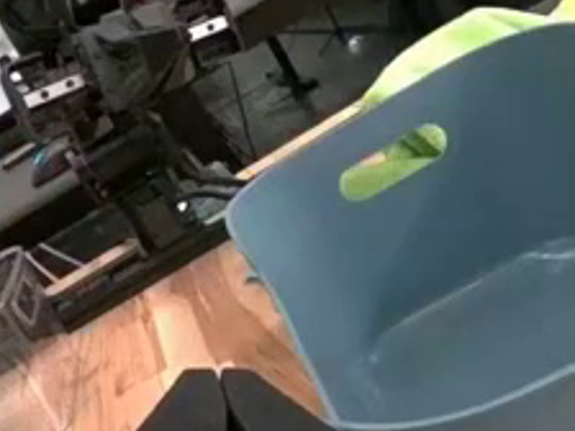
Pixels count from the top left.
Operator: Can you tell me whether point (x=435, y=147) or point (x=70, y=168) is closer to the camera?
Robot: point (x=435, y=147)
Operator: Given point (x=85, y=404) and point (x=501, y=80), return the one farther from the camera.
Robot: point (x=85, y=404)
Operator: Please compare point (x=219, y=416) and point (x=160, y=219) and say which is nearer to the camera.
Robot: point (x=219, y=416)
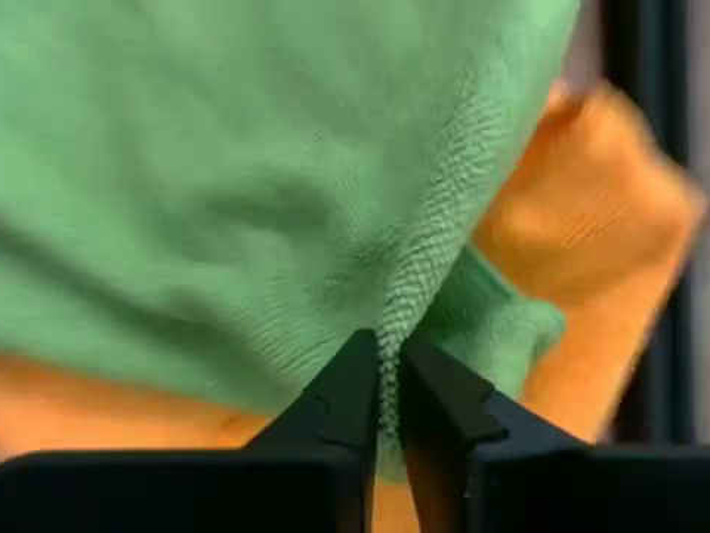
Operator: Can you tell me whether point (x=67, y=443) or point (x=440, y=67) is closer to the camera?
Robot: point (x=440, y=67)
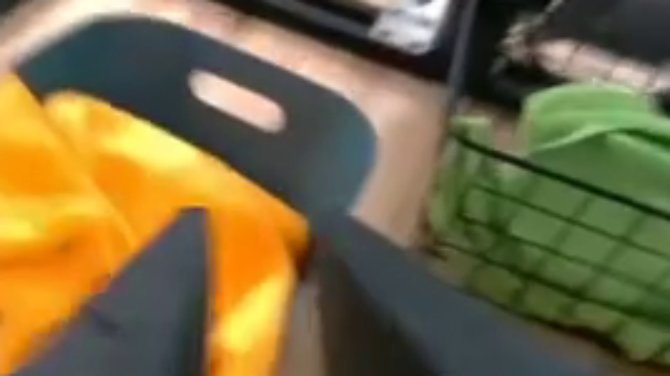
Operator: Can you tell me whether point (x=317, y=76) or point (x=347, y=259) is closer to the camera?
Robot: point (x=347, y=259)
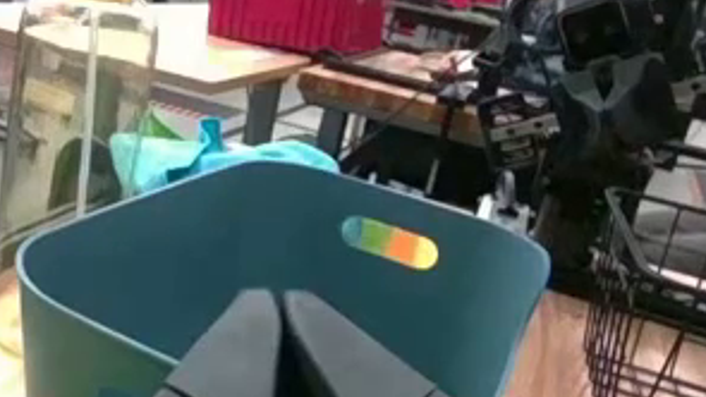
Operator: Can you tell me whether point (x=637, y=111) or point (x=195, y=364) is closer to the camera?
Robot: point (x=195, y=364)
